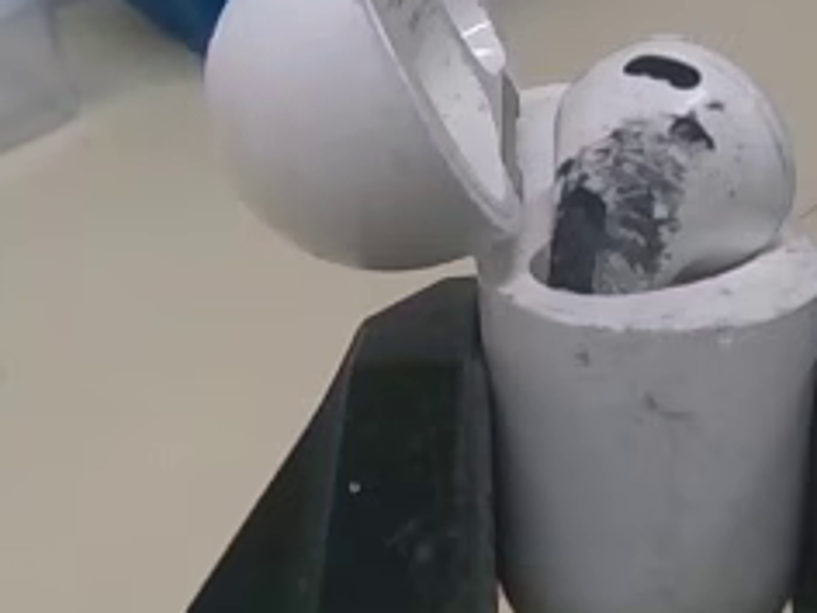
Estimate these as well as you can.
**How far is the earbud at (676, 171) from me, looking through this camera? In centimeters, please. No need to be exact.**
I'd estimate 7 centimeters.

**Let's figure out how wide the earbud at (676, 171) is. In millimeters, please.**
The earbud at (676, 171): about 14 millimeters.

